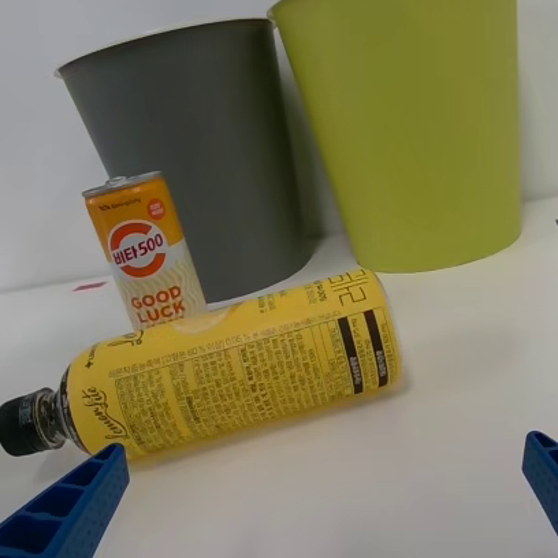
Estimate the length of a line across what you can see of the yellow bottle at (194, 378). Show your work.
Real size ≈ 6.5 cm
Edge pixels: (178, 320), (213, 441)
Size in pixels = √((213 - 178)² + (441 - 320)²) = 126 px
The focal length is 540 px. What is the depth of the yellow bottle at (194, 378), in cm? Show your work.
Depth = focal length · real size / size in pixels = 540 · 6.5 / 126 = 27.9 cm
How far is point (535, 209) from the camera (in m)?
0.537
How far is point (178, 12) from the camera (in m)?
0.565
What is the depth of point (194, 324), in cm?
27.0
